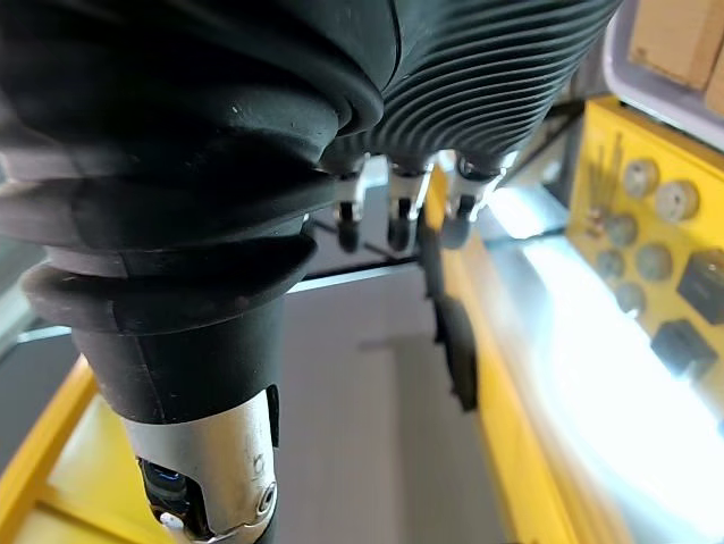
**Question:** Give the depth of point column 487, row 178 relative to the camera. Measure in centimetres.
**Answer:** 15.1 cm.

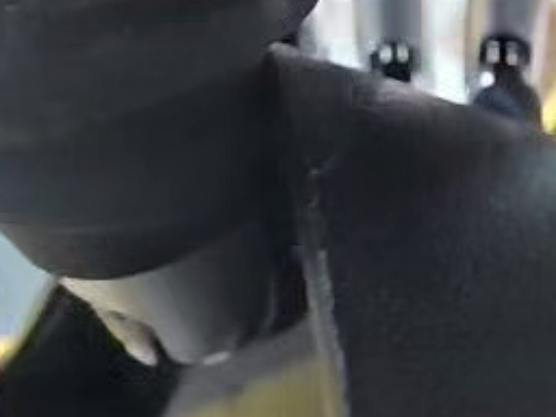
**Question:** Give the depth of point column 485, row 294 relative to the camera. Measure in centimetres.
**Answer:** 5.7 cm.

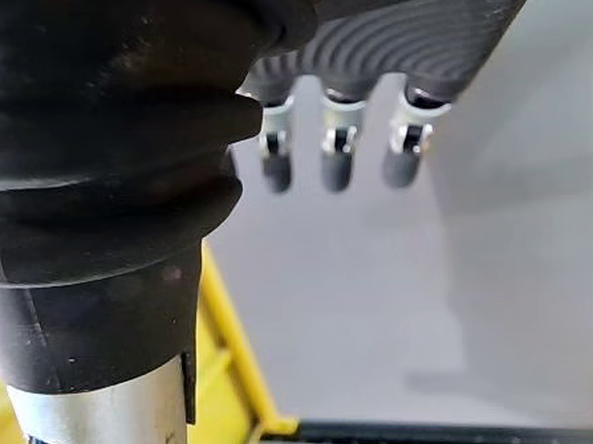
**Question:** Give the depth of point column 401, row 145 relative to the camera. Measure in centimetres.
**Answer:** 17.3 cm.

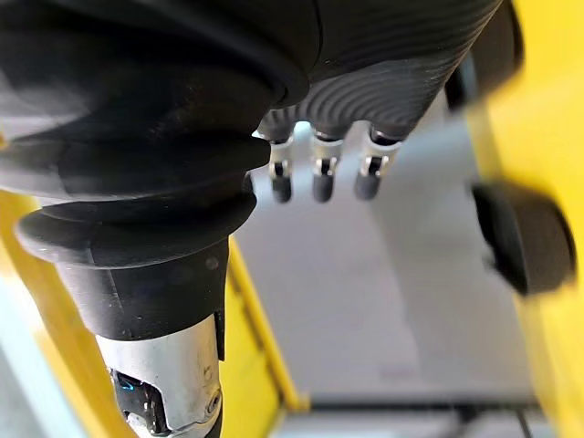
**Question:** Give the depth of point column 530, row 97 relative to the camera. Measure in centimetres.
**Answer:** 19.5 cm.

